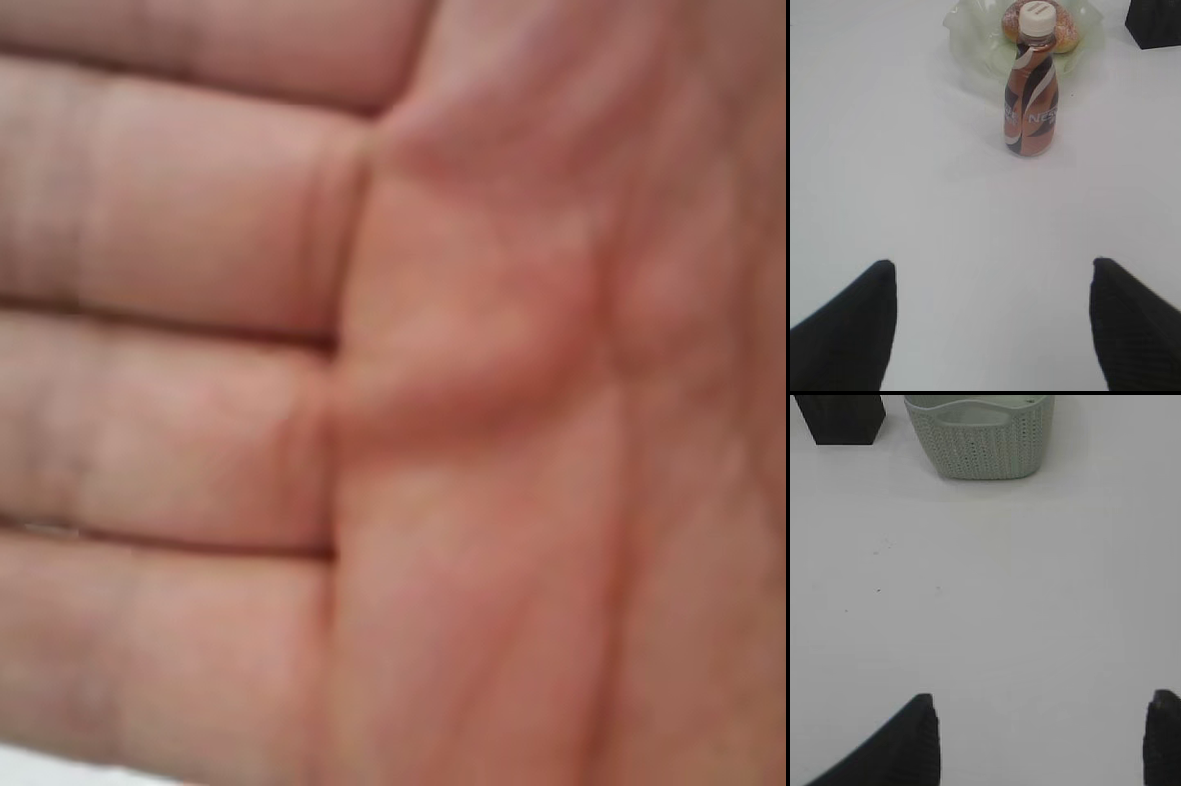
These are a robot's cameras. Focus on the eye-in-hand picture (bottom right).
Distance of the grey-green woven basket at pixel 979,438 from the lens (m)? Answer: 0.477 metres
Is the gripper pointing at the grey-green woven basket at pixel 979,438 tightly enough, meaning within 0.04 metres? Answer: no
